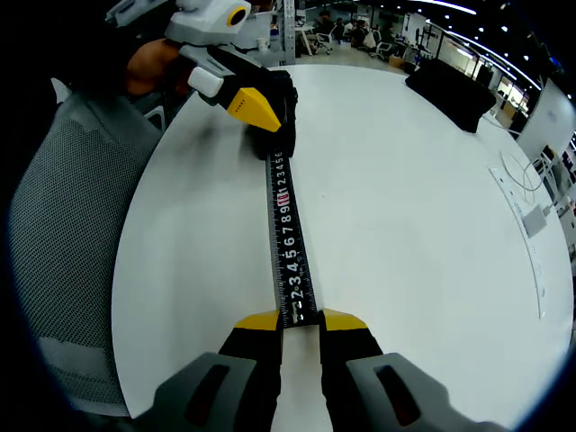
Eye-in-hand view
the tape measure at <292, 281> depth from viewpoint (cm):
12
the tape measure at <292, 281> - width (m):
0.02
